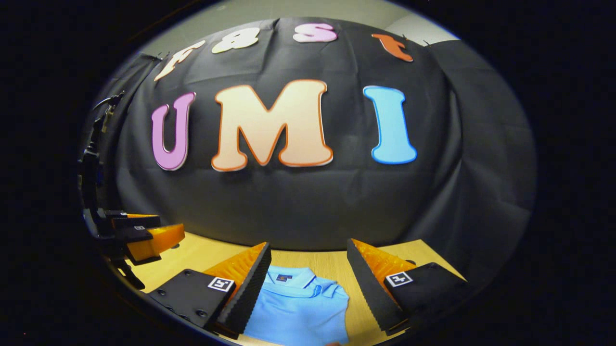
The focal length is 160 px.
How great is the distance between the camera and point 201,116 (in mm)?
366

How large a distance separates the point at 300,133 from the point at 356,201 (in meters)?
0.277

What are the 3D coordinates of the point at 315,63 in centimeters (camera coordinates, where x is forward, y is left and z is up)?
(39.4, -2.5, 45.2)

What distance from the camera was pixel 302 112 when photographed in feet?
1.302

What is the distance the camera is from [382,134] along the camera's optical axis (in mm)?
414

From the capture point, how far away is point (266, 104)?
0.386 metres

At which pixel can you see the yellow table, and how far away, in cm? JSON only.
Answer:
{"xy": [202, 254], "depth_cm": 37.5}

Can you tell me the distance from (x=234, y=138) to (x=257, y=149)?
81mm

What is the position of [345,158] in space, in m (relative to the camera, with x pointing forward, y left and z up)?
(0.418, -0.104, 0.058)

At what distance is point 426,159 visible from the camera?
1.407 ft

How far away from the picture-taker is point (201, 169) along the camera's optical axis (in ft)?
1.324

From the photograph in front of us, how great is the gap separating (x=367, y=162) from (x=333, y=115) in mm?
185

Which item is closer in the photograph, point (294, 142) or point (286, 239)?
point (294, 142)

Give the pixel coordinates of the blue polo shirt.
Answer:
[299, 307]

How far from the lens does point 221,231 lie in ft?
1.511

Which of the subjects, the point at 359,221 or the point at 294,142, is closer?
the point at 294,142

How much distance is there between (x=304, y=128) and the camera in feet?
1.315

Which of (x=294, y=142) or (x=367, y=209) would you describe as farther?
(x=367, y=209)

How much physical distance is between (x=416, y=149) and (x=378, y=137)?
15.9 centimetres
